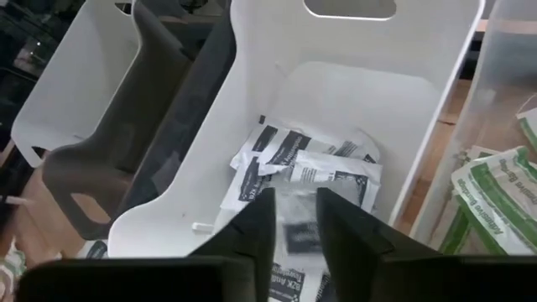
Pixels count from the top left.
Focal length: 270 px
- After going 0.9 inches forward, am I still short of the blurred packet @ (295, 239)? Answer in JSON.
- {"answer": true}
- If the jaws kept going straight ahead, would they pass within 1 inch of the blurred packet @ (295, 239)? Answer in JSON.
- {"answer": false}
